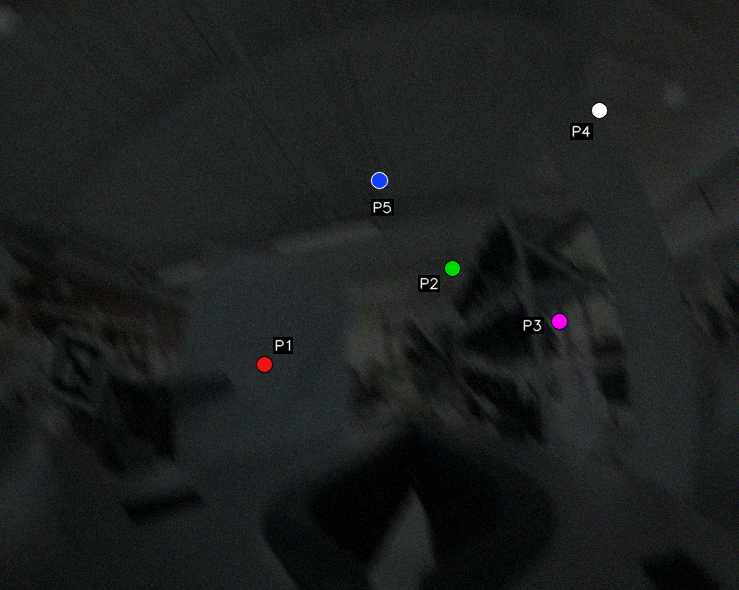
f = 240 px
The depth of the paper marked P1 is 0.29 m.
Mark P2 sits 4.23 m from the camera.
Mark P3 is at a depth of 4.84 m.
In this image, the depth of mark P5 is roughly 2.29 m.
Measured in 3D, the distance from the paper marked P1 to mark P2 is 4.31 m.
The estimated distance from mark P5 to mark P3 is 5.60 m.
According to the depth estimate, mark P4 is 0.65 m from the camera.
